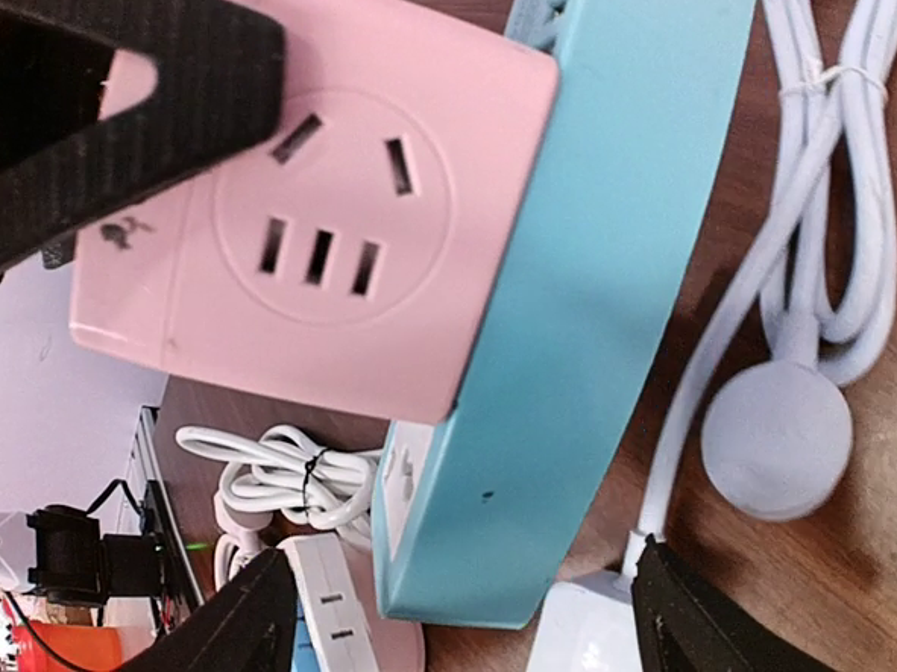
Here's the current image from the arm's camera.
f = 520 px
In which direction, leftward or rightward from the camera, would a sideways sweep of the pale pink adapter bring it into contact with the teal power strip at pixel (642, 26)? Rightward.
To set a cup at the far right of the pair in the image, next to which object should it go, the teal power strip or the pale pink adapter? The teal power strip.
